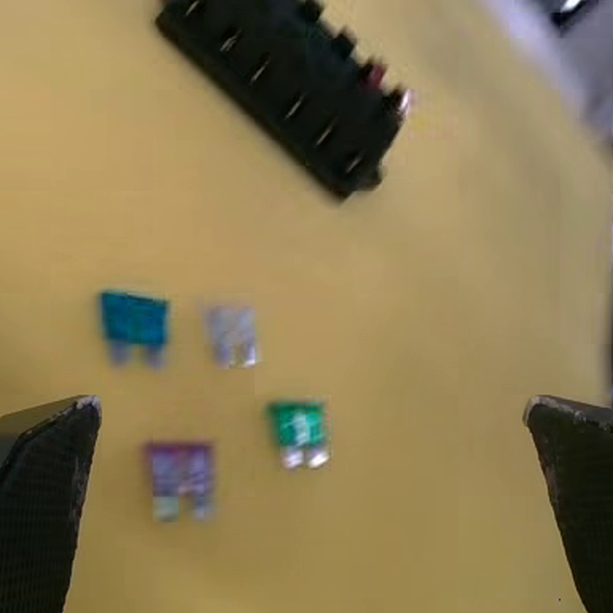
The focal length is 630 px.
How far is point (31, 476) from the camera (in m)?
0.073
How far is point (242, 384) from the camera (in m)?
0.175
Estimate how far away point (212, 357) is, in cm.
17.3
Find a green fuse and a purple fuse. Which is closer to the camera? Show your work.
Green fuse: at (298, 421), depth ≈ 18.2 cm
Purple fuse: at (179, 464), depth ≈ 15.1 cm
Comparison: 15.1 < 18.2
Closer: purple fuse
